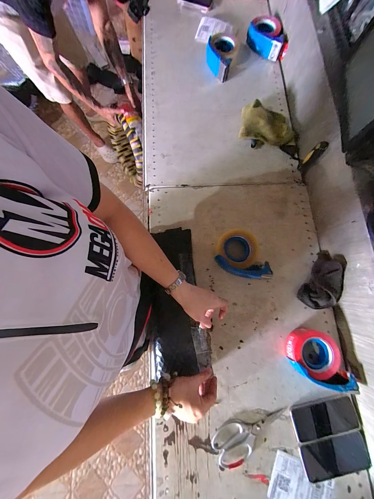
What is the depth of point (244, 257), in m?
0.540
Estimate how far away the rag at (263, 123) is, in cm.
66.7
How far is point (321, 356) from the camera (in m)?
0.482
